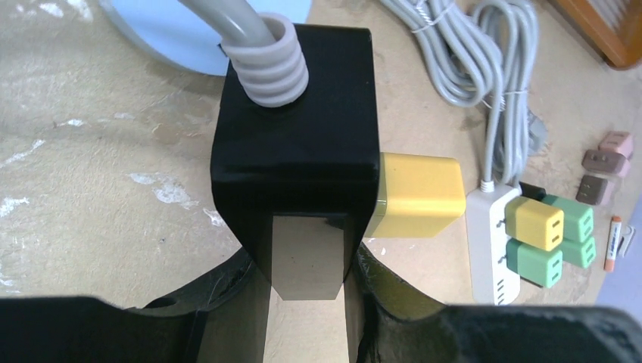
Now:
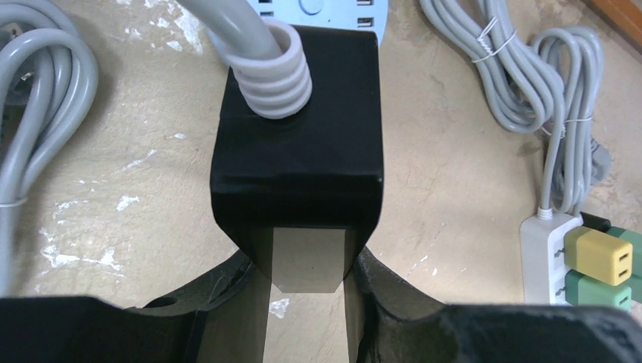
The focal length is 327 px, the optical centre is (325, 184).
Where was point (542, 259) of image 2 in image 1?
[485, 230]
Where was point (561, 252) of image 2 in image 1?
[502, 223]
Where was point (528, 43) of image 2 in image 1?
[468, 13]
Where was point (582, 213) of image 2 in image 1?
[521, 183]
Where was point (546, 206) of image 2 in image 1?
[488, 179]
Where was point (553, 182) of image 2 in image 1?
[494, 155]
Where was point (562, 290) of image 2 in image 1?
[503, 258]
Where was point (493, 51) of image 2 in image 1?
[433, 21]
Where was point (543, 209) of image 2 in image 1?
[486, 181]
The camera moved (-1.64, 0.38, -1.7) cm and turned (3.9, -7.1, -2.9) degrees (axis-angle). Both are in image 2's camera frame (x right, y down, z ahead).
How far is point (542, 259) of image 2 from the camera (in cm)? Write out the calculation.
Same point in image 1: (485, 230)
Lens distortion: small
Without the rotation = (485, 230) rotated by (-3.9, 7.1, 2.9) degrees = (538, 267)
Parallax in y = 267 - 259 = 8 px, too small to triangulate
Estimated depth ~ 33.1 cm
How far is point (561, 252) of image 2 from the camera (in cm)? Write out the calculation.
Same point in image 1: (502, 223)
Lens distortion: small
Without the rotation = (502, 223) rotated by (-3.9, 7.1, 2.9) degrees = (558, 261)
Parallax in y = 261 - 252 = 9 px, too small to triangulate
Estimated depth ~ 33.0 cm
